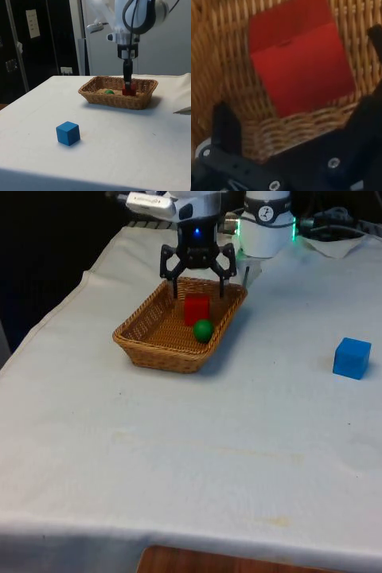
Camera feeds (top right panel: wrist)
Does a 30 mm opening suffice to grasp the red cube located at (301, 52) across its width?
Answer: No
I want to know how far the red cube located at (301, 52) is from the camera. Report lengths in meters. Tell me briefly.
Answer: From the lens, the red cube located at (301, 52) is about 0.242 m away.
